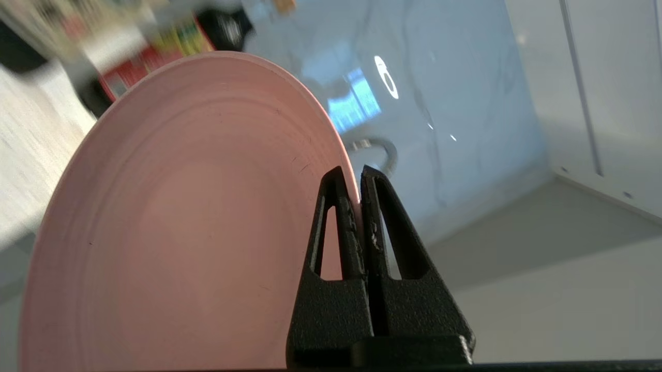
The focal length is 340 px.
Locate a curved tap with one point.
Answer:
(393,158)

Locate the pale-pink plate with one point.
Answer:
(181, 222)

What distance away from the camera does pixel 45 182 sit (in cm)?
31.1

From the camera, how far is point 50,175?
0.321 metres
